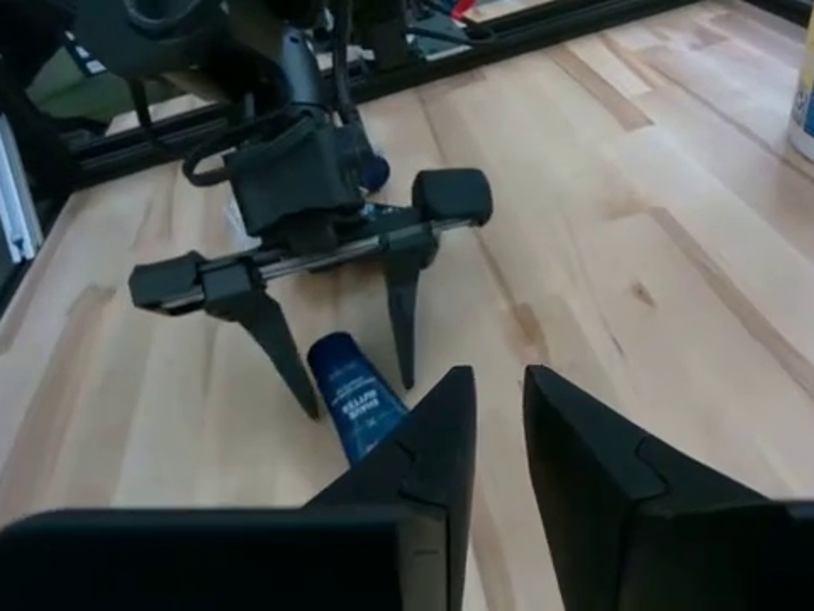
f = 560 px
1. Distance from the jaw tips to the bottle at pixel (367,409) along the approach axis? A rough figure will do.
14 cm
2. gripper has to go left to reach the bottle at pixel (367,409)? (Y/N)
Y
